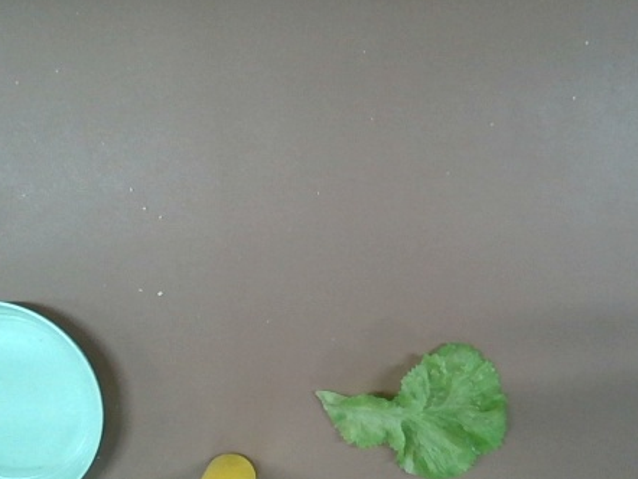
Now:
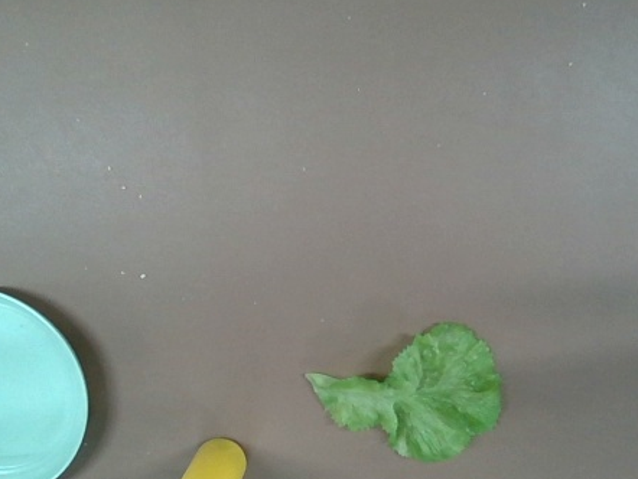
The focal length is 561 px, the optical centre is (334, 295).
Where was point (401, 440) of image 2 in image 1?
[409, 458]
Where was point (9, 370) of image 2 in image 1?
[27, 383]
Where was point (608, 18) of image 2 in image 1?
[609, 55]
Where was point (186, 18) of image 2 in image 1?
[209, 49]
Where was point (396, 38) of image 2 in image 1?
[408, 71]
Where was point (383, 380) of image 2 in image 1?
[391, 398]
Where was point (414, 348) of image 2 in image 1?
[423, 367]
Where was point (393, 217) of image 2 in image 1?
[403, 240]
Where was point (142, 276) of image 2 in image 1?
[159, 293]
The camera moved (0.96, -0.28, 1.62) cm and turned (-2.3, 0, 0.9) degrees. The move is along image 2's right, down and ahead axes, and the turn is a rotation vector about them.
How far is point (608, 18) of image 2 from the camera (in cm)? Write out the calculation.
Same point in image 1: (609, 55)
Lens distortion: small
Corrected for the turn = (609, 55) rotated by (2.3, 0, -0.9) degrees = (610, 23)
Parallax in y = 23 - 18 = 5 px, too small to triangulate
Depth ≈ 44.7 cm
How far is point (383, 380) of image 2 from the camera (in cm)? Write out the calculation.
Same point in image 1: (391, 398)
Lens distortion: small
Corrected for the turn = (391, 398) rotated by (2.3, 0, -0.9) degrees = (392, 374)
Parallax in x = 392 - 383 = 9 px, too small to triangulate
Depth ≈ 50.2 cm
